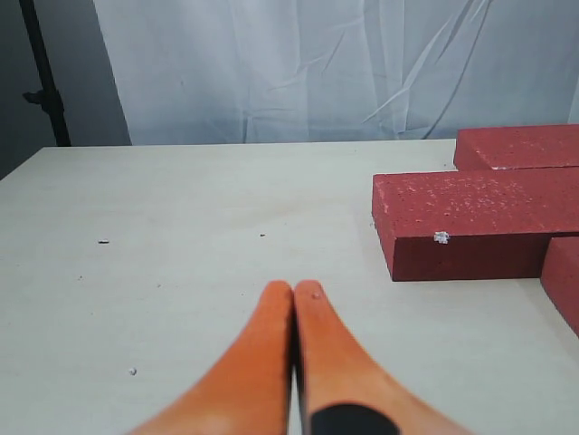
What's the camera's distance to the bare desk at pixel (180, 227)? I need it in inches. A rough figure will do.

~19 inches

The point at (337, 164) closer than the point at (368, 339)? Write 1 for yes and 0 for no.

0

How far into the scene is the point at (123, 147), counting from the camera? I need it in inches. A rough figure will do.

~28 inches

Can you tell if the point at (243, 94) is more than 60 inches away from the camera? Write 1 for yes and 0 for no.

0

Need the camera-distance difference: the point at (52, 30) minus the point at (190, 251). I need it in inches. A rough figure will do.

~8 inches

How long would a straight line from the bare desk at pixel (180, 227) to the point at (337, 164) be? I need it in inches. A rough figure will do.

~9 inches

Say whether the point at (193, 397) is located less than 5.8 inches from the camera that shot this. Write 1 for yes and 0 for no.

1

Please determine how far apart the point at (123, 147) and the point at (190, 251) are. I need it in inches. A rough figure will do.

~13 inches

